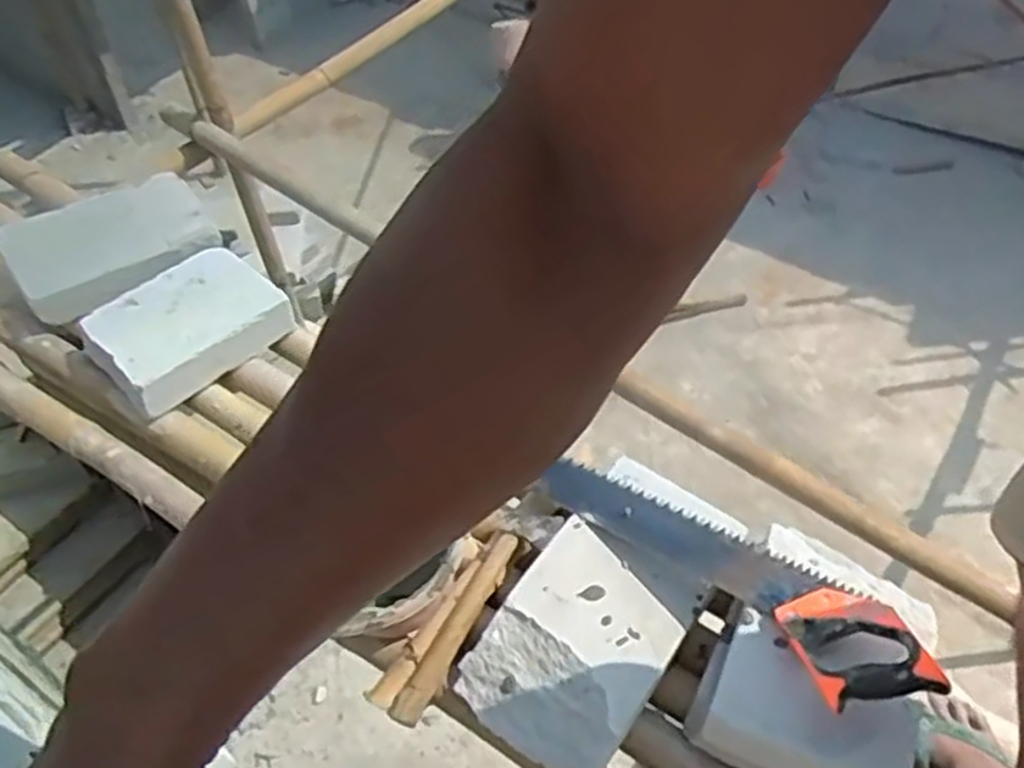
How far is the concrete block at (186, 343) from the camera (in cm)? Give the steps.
Edge pixels: (108, 376), (266, 278)
Real span ≈ 29.5 cm
Span in pixels = √((266 − 108)² + (376 − 278)²) = 186 px
Focal length ≈ 860 px
Depth = focal length × real span ÷ span in pixels = 860 × 29.5 ÷ 186 = 136.4 cm
